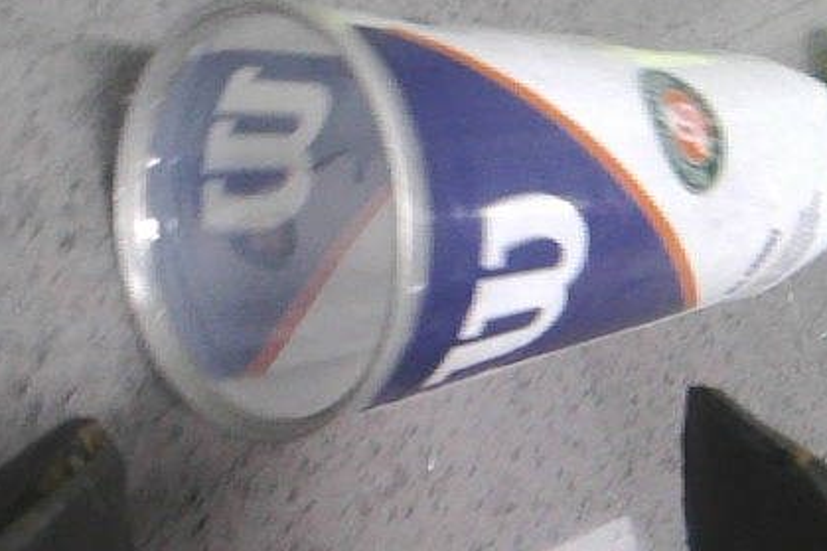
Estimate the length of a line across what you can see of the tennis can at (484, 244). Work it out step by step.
Actual span ≈ 14.9 cm
Edges: (114, 200), (778, 280)
Span in pixels = √((778 - 114)² + (280 - 200)²) = 669 px
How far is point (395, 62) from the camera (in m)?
0.143
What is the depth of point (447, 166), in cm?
13.9
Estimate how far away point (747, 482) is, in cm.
9.6
